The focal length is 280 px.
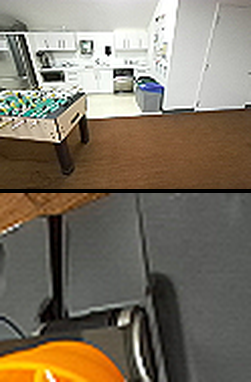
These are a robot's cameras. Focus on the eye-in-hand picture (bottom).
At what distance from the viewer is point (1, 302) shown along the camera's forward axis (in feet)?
1.909

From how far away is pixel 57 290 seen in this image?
545mm

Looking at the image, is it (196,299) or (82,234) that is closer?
(196,299)

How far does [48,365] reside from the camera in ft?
0.339

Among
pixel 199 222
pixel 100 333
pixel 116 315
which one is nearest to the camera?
pixel 100 333

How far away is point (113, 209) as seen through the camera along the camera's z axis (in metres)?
0.562

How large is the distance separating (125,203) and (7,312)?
1.075 feet

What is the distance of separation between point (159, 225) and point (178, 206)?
0.038m

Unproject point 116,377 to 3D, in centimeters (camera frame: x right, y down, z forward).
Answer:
(-0.4, 4.3, 13.2)

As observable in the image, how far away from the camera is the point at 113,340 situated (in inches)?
13.14

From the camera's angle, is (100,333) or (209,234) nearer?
(100,333)

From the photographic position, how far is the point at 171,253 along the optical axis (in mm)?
446

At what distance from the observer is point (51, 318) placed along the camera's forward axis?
0.518 meters

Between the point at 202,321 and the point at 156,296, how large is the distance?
7.5 cm

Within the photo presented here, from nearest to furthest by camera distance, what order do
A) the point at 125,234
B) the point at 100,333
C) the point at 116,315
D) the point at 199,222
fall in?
the point at 100,333 < the point at 116,315 < the point at 199,222 < the point at 125,234

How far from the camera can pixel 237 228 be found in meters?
0.424

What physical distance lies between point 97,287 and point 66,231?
0.511 feet

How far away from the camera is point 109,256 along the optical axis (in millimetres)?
537

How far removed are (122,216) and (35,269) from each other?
20.2 cm

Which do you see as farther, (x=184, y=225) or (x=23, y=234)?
(x=23, y=234)

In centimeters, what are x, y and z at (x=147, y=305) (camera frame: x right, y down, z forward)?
(2.9, 2.6, 39.3)

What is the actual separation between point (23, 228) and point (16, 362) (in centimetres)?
55.2

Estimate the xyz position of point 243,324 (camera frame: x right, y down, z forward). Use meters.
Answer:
(0.153, 0.050, 0.391)
